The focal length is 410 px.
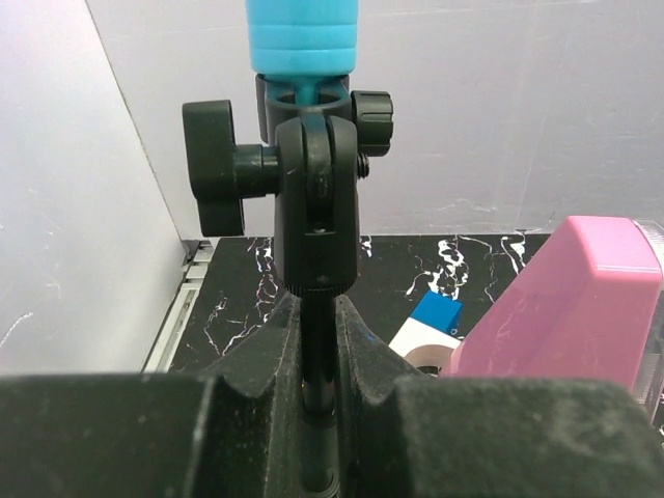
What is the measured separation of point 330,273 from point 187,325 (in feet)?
1.127

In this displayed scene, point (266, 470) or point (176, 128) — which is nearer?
point (266, 470)

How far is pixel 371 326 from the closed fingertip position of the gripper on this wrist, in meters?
0.245

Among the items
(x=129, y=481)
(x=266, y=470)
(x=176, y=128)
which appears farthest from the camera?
(x=176, y=128)

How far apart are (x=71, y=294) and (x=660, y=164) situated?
0.564m

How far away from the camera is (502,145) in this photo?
16.07 inches

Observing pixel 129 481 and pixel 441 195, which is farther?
pixel 441 195

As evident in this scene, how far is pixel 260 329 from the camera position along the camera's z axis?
4.02 inches

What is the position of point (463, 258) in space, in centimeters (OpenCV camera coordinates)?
(15.2, 0.7, 44.4)

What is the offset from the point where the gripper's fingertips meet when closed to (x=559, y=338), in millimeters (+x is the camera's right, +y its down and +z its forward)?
(102, 19, 22)

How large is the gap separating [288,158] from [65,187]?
30.3 centimetres

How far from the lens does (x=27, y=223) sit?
27.9cm

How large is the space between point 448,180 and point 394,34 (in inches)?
6.23

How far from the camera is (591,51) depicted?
0.348m

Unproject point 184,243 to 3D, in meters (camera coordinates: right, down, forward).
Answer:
(-0.179, -0.012, 0.519)

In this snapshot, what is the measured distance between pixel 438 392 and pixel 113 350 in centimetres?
39.9

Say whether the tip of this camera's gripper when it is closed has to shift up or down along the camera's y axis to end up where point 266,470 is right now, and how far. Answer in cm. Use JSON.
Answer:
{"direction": "down", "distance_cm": 1.7}

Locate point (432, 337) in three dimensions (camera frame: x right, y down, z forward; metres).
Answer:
(0.087, 0.069, 0.329)

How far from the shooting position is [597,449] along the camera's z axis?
0.101 feet

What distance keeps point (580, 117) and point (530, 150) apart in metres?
0.051

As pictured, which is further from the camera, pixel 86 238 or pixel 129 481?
pixel 86 238

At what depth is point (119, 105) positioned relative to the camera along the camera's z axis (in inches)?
15.33

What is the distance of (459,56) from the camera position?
358mm

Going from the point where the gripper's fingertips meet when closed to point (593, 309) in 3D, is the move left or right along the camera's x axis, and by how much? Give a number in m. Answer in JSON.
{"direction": "right", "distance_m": 0.110}

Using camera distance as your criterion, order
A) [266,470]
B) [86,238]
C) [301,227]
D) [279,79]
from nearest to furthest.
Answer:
1. [266,470]
2. [301,227]
3. [279,79]
4. [86,238]

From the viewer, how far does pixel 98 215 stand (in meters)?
0.355

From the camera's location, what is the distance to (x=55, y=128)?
306 mm
